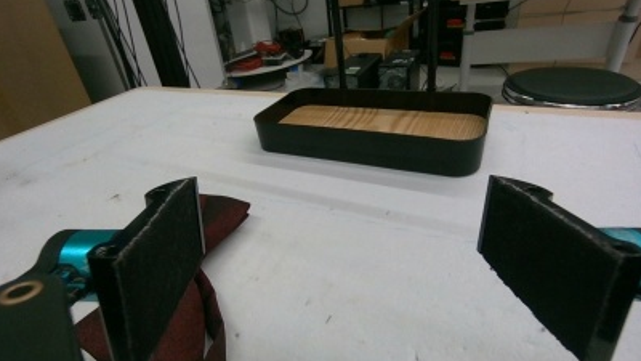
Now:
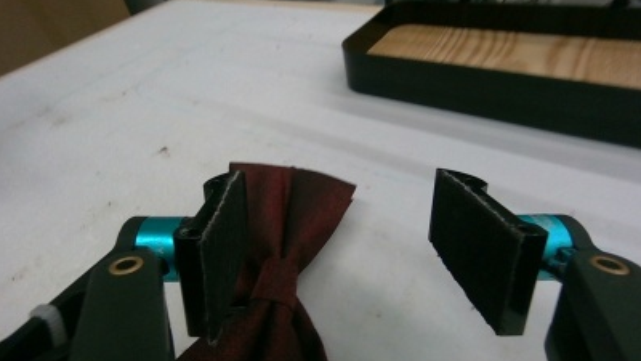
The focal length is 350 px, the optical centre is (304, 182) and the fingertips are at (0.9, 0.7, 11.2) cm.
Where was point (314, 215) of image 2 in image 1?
[218, 219]
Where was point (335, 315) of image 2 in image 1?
[228, 280]
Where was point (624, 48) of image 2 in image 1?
[437, 117]
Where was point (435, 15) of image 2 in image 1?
[325, 98]
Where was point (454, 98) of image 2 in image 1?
[328, 150]
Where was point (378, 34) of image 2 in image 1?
[286, 111]
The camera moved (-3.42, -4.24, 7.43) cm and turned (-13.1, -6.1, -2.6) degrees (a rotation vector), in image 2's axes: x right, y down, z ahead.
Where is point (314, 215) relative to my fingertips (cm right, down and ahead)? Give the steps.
Same point in image 1: (218, 219)
Lens distortion: small
Corrected for the turn = (218, 219) rotated by (13.1, 6.1, 2.6) degrees = (257, 136)
Disparity in y = 136 - 215 = -79 px
Pixels from centre = 136 - 182 = -46 px
Depth = (focal length · move down - pixels from centre · move ahead) / disparity = (350 · (-4.24) - (-46) · 7.43) / (-79) = (-1484 - (-341.78)) / (-79) = -1142.22 / (-79) = 14.5 cm
Right of the camera = (x - centre x) · depth / focal length = (314 - 304) · 14.5 / 350 = 0.4 cm
Down from the camera = (y - centre y) · depth / focal length = (215 - 182) · 14.5 / 350 = 1.4 cm
From the fingertips = (right, down, depth) - fingertips = (0.4, 1.4, 14.5) - (0.9, 0.7, 11.2) = (-0.5, 0.7, 3.3) cm
If I closed now, would that point be between the fingertips? no
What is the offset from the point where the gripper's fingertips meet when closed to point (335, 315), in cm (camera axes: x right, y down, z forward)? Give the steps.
Same point in image 1: (228, 280)
Lens distortion: small
Corrected for the turn = (228, 280) rotated by (13.1, 6.1, 2.6) degrees = (266, 194)
Disparity in y = 194 - 315 = -121 px
Pixels from centre = 194 - 182 = 12 px
Depth = (focal length · move down - pixels from centre · move ahead) / disparity = (350 · (-4.24) - 12 · 7.43) / (-121) = (-1484 - 89.16) / (-121) = -1573.16 / (-121) = 13.0 cm
Right of the camera = (x - centre x) · depth / focal length = (335 - 304) · 13.0 / 350 = 1.2 cm
Down from the camera = (y - centre y) · depth / focal length = (315 - 182) · 13.0 / 350 = 4.9 cm
From the fingertips = (right, down, depth) - fingertips = (1.2, 4.9, 13.0) - (0.9, 0.7, 11.2) = (0.3, 4.2, 1.8) cm
If I closed now, would that point be between the fingertips? no
